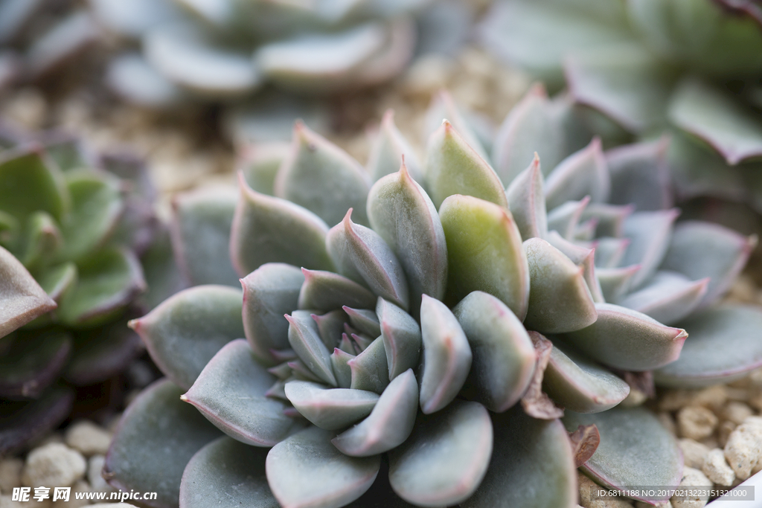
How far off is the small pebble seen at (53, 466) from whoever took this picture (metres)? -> 0.150 m
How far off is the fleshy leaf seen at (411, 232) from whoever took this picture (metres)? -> 0.131 m
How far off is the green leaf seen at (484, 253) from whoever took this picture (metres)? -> 0.127 m
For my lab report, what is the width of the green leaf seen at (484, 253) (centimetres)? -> 1.2 cm
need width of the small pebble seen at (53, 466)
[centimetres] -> 0.8 cm
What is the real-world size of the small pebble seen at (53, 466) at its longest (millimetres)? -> 11 mm
